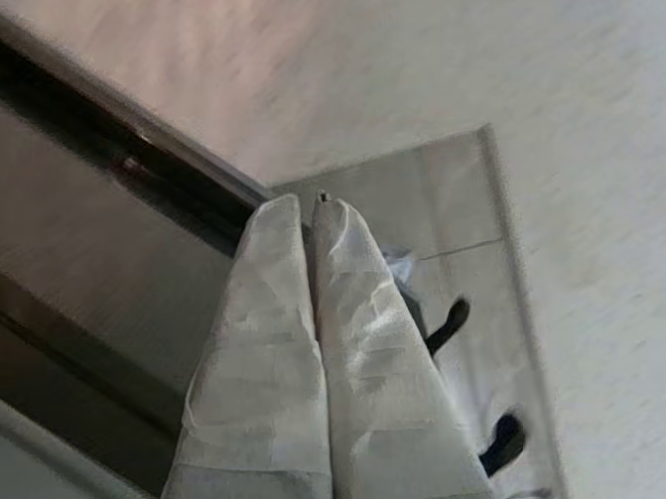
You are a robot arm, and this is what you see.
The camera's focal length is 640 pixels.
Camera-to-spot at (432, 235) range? Around 0.397 m.
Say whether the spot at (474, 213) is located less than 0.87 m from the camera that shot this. Yes.
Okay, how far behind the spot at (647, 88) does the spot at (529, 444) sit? Around 0.066 m.
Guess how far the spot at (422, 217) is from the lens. Around 0.392 m.
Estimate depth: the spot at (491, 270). Around 0.404 m.
